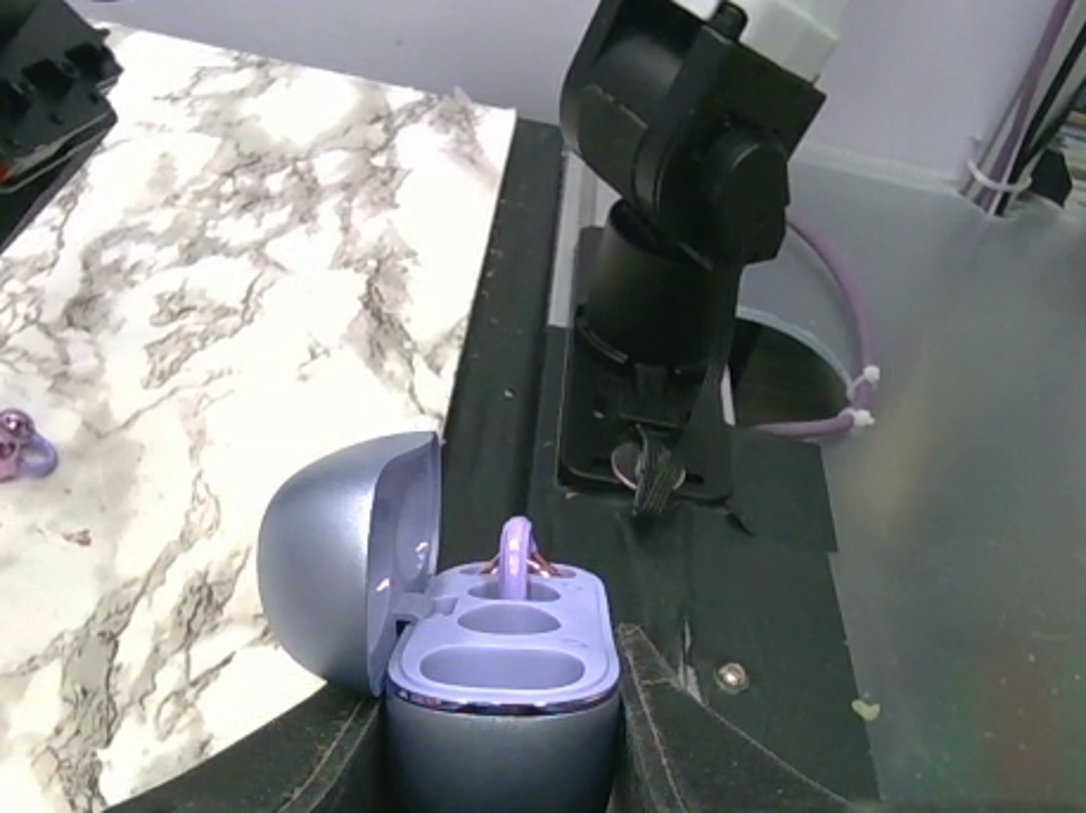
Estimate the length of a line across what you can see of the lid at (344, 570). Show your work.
Physical size ≈ 2.7 cm
Endpoints: (333, 682), (357, 446)
Size in the image = √((357 - 333)² + (682 - 446)²) = 237 px
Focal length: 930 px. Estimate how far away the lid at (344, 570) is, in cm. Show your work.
Distance = focal length · physical size / size in the image = 930 · 2.7 / 237 = 10.6 cm
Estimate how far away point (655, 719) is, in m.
0.102
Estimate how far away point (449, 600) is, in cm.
12.8
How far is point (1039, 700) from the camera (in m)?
0.334
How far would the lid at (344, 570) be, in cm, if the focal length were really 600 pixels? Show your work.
Distance = focal length · physical size / size in the image = 600 · 2.7 / 237 = 6.8 cm
